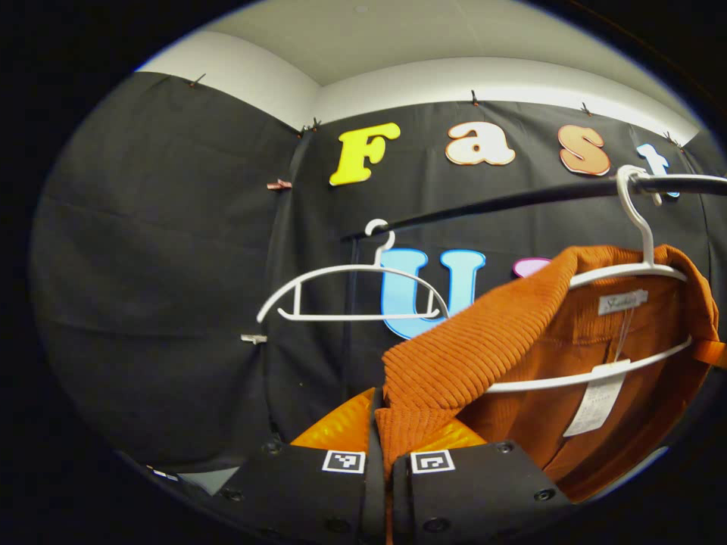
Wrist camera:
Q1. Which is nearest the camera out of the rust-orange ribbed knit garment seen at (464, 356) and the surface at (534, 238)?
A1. the rust-orange ribbed knit garment seen at (464, 356)

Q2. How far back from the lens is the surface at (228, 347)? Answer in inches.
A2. approx. 32.3 inches

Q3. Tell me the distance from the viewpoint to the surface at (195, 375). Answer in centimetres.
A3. approx. 67.3 centimetres

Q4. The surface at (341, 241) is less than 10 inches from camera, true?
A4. nope

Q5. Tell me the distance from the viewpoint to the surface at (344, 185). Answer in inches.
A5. approx. 35.2 inches

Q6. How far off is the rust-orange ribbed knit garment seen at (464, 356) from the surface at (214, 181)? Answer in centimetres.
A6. approx. 102.7 centimetres

